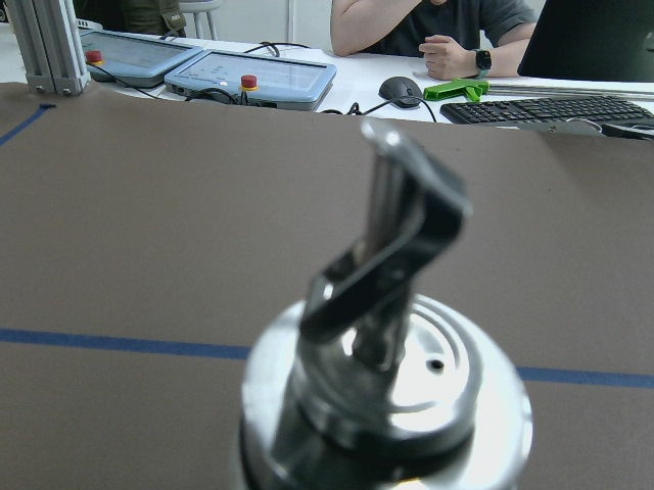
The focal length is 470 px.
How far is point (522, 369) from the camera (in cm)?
30.1
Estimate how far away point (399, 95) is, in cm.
94.1
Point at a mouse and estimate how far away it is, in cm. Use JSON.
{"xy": [403, 89], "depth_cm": 94.9}
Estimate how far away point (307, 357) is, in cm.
9.1
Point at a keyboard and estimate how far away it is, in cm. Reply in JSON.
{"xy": [553, 109], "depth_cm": 93.3}
